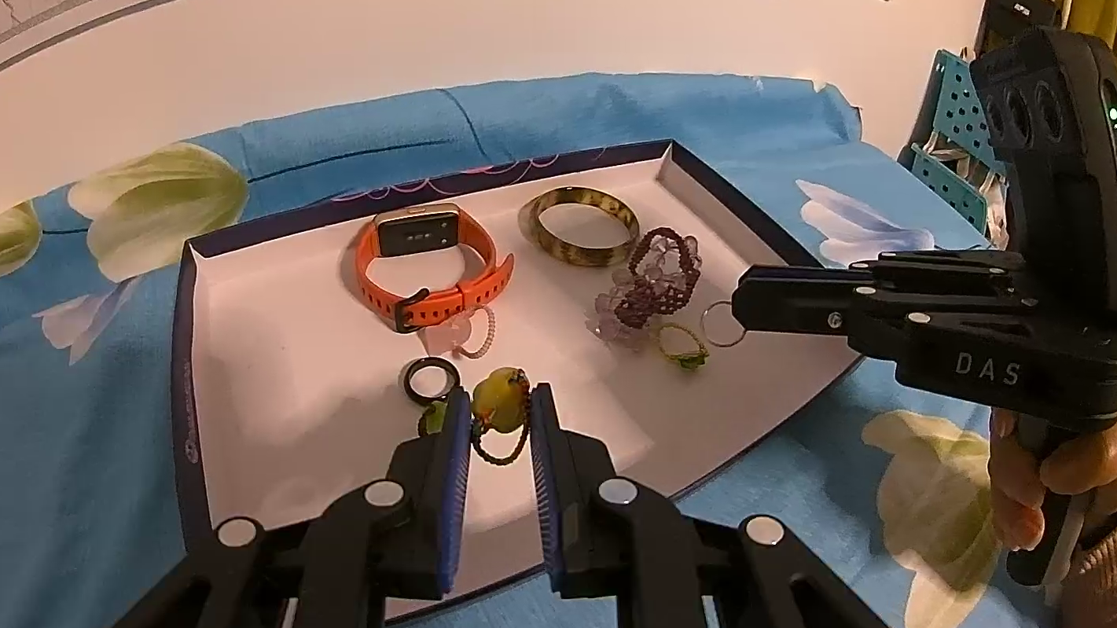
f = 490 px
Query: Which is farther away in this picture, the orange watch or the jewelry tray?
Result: The orange watch, I'd say.
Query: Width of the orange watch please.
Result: 6.6 centimetres
